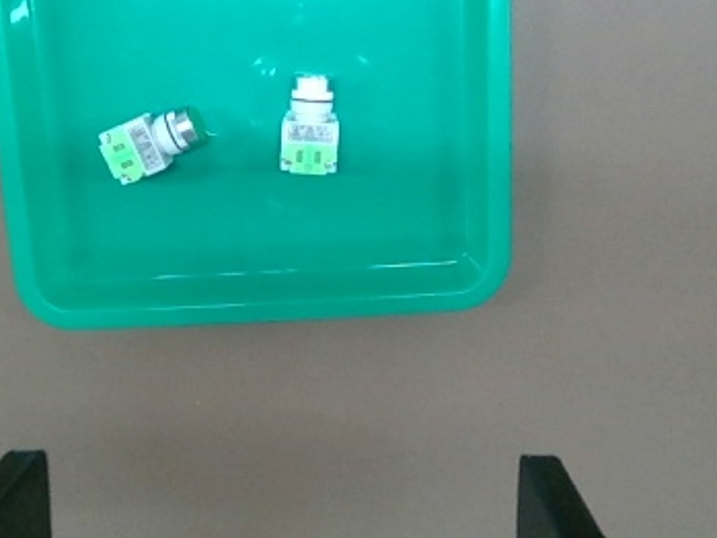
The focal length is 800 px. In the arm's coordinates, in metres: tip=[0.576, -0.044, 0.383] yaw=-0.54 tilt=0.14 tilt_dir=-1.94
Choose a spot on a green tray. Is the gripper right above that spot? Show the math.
Green tray: at (114, 19)
Where the gripper would land: (307, 143)
Offset right in the image: about -0.126 m
Offset up in the image: about 0.080 m
Image right, in the arm's axes = (cos(yaw), sin(yaw)) = (cos(-0.54), sin(-0.54)) = (0.858, -0.514)
Image up, in the arm's axes = (-sin(yaw), cos(yaw)) = (0.514, 0.858)
Move = offset right * image right + offset up * image up = -0.126 * (0.858, -0.514) + 0.080 * (0.514, 0.858) = (-0.067, 0.133) m
Target = tip + move = (0.576, -0.044) + (-0.067, 0.133) = (0.509, 0.089) m
Distance to move = sqrt((-0.067)^2 + 0.133^2) = 0.149 m
Lined up (within 0.02 m)? 0.149 >= 0.02, so no
